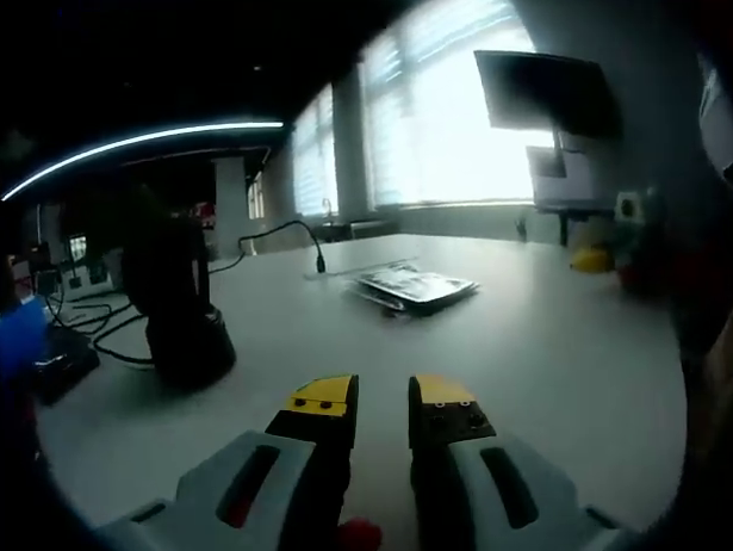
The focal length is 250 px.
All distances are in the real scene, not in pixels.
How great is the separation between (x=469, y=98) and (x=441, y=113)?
0.259 m

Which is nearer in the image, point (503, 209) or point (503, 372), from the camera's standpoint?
point (503, 372)

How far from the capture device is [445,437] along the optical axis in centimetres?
6.7

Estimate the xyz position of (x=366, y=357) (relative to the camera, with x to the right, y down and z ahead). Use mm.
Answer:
(0, 79, 237)

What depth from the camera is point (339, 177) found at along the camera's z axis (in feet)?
8.992

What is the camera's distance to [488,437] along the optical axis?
0.061m

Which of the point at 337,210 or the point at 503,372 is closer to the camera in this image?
the point at 503,372

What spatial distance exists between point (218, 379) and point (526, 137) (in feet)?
5.147

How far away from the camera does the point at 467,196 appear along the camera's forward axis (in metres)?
1.506

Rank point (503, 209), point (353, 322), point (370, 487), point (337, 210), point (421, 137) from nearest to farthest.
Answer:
point (370, 487) < point (353, 322) < point (503, 209) < point (421, 137) < point (337, 210)

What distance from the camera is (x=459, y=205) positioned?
5.113ft

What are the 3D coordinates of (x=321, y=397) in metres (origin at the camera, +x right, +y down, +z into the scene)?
(-0.019, 0.050, 0.094)

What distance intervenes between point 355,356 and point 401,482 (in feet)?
0.501

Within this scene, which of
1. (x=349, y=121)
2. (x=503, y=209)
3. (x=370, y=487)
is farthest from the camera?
(x=349, y=121)

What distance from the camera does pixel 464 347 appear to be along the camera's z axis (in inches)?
8.93

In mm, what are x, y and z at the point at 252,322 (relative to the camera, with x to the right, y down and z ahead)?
(-182, 75, 368)

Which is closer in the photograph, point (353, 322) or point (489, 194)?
point (353, 322)

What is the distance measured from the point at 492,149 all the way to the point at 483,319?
4.591ft

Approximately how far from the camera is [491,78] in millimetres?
653

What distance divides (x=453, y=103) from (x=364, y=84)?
1.267 metres

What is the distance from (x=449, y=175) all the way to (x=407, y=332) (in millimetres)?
1583

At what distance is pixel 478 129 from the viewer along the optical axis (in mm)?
1285

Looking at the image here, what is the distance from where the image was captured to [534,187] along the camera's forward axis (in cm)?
78.0
